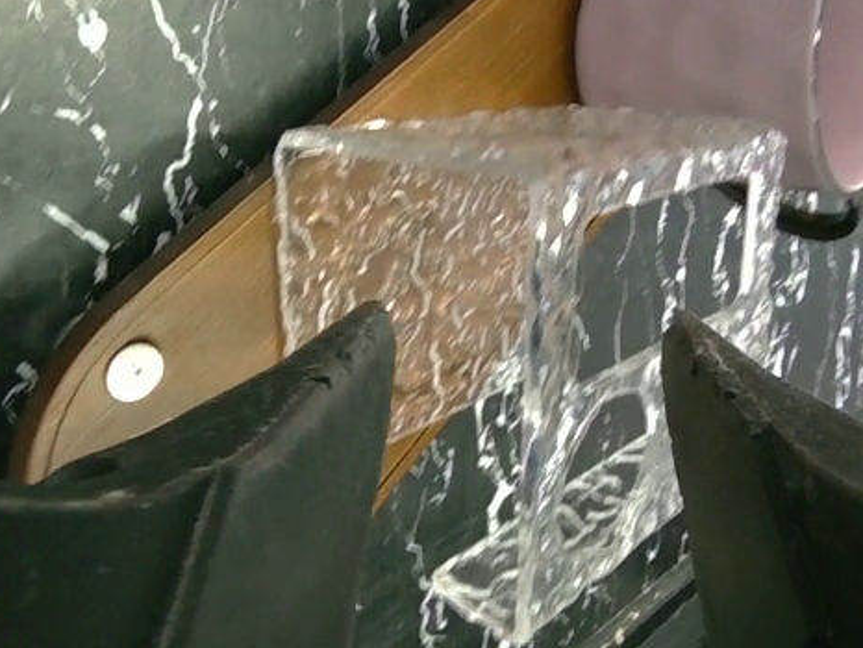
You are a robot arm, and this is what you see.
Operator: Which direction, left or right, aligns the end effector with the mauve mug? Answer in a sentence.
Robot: From the hand's current position, the mauve mug is to the right.
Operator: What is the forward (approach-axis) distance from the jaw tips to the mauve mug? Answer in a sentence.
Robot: The approach depth from the fingertips to the mauve mug is about 10.5 centimetres.
